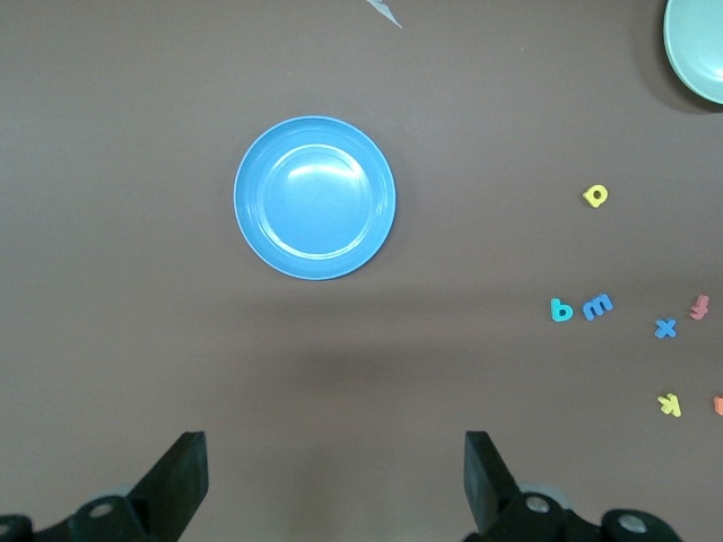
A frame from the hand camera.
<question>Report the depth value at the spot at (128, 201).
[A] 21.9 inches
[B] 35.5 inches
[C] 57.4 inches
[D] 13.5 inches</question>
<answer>A</answer>
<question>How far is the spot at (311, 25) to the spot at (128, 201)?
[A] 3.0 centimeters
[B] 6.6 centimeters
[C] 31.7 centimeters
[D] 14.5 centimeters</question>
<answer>C</answer>
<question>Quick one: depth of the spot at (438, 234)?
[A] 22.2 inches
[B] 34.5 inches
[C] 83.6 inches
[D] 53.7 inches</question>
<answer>A</answer>
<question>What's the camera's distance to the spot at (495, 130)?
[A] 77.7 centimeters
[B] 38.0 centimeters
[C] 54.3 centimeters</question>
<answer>C</answer>
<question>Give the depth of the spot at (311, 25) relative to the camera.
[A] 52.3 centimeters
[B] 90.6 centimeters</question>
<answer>A</answer>
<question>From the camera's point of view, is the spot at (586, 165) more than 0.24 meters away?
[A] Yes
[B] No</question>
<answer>A</answer>
